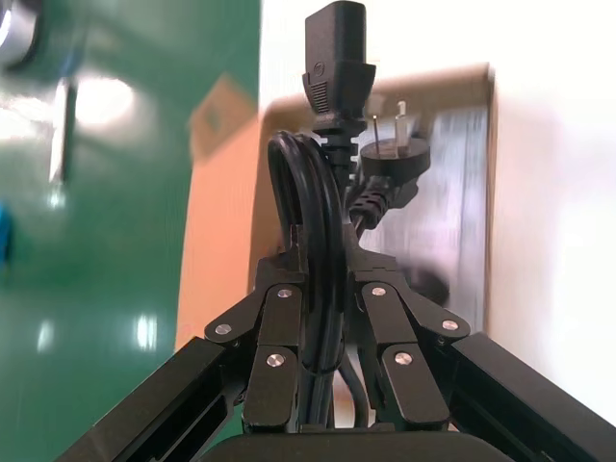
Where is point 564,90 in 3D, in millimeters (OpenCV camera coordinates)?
(197, -108, 327)

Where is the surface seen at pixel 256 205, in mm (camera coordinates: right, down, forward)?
(-47, -23, 376)

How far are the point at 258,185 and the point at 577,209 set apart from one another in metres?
0.252

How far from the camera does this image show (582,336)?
292mm

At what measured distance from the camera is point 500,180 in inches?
12.97

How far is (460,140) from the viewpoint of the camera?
344 millimetres

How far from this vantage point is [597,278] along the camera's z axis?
0.299m

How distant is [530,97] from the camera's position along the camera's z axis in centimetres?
33.4

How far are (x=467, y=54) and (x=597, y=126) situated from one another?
11.6 centimetres

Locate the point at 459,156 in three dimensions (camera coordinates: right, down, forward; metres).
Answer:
(0.122, -0.060, 0.342)

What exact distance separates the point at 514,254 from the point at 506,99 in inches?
4.96

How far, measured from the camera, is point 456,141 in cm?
34.5

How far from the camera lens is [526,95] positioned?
336 millimetres

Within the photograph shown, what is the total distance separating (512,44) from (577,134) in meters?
0.091

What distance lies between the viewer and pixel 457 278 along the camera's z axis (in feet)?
1.077

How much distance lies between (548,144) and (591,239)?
7.7 centimetres

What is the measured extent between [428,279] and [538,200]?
0.330ft

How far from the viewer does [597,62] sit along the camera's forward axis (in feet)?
1.051
